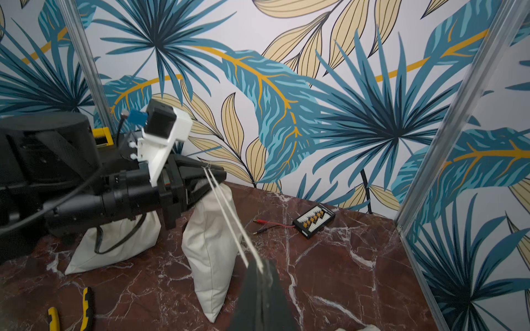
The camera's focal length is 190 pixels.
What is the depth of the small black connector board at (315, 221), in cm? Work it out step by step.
Physical span ≈ 6.8 cm
Edge pixels: (307, 211), (321, 228)
Apparent span = √((321 − 307)² + (228 − 211)²) = 22 px
Depth = focal length × physical span ÷ apparent span = 190 × 6.8 ÷ 22 = 58.7 cm
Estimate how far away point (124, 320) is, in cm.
38.3
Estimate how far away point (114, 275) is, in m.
0.453
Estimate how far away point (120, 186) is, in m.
0.228
